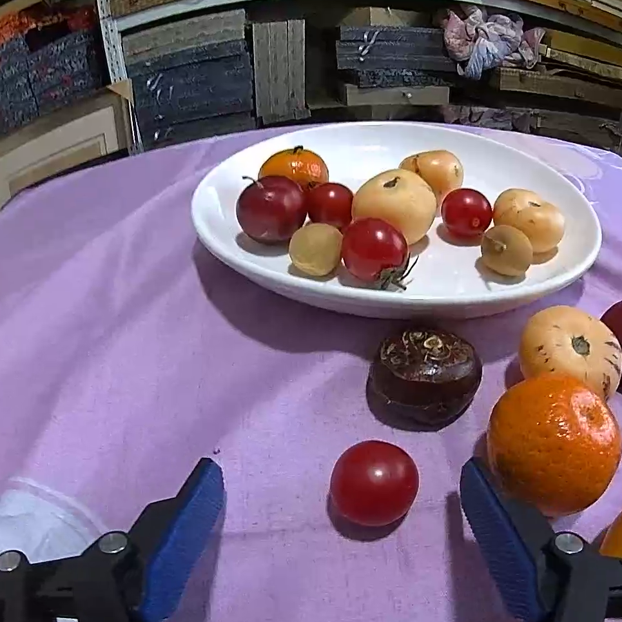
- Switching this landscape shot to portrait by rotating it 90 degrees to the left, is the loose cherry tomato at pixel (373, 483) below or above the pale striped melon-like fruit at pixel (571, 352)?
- below
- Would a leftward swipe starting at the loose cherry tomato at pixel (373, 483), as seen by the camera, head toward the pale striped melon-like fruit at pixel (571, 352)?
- no
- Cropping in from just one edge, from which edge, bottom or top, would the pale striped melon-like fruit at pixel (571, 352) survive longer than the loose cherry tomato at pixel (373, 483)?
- bottom
